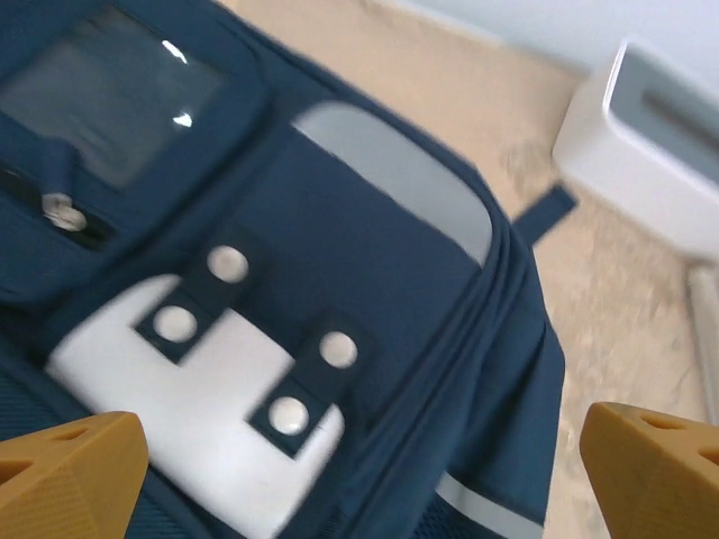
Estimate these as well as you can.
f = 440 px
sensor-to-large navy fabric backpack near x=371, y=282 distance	19.9 centimeters
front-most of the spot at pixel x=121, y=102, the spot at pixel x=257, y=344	the spot at pixel x=257, y=344
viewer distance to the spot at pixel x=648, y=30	44.1 centimeters
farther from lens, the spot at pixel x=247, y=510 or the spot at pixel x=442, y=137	the spot at pixel x=442, y=137
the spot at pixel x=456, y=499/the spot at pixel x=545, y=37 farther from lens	the spot at pixel x=545, y=37
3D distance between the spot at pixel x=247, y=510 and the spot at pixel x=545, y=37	50.6 centimeters
